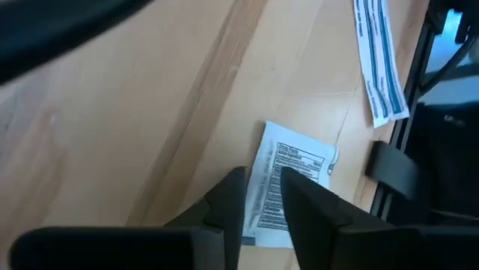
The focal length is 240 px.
**Question:** Looking at this photo, what's the depth of the blue-printed strip near [398, 109]? Report lengths in centimetres.
**Answer:** 12.7

**Question:** My fingers vs the blue-printed strip near [398, 109]: how far apart, left to right? Report lengths in centimetres.
**Answer:** 7.3 right

